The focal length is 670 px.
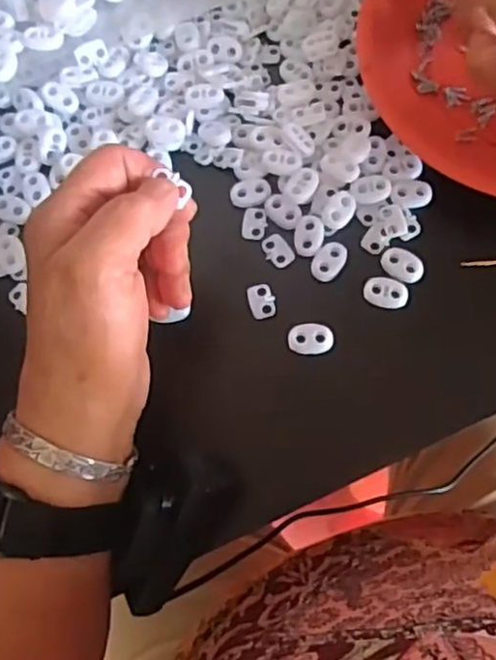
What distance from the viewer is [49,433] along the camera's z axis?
0.830 ft

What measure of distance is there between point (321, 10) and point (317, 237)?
14.6 cm

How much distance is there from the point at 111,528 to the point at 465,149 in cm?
26.9

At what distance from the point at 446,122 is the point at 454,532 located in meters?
0.24

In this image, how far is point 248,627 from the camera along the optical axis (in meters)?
0.36

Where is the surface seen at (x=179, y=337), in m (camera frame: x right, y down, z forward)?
(-0.037, 0.004, 0.356)

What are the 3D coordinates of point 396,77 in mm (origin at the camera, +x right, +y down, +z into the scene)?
(86, -145, 375)

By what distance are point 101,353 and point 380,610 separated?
17.0 centimetres

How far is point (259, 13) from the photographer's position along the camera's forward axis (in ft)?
1.29

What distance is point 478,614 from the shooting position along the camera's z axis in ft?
0.79

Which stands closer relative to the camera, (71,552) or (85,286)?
(85,286)

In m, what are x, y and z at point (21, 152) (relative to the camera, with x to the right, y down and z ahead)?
(-0.131, -0.103, 0.382)

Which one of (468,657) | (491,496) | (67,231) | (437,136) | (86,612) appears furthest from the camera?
(491,496)

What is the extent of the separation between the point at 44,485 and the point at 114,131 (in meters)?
0.22

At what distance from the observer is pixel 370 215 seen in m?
0.36

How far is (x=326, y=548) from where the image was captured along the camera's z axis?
41.2 centimetres

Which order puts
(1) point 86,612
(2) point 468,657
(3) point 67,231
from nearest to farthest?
1. (2) point 468,657
2. (3) point 67,231
3. (1) point 86,612

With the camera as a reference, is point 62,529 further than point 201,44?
No

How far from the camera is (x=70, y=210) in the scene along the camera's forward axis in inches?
10.13

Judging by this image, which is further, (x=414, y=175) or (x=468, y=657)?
(x=414, y=175)

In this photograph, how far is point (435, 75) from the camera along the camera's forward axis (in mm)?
380

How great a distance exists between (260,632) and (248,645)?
0.051 ft

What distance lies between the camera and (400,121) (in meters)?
0.35
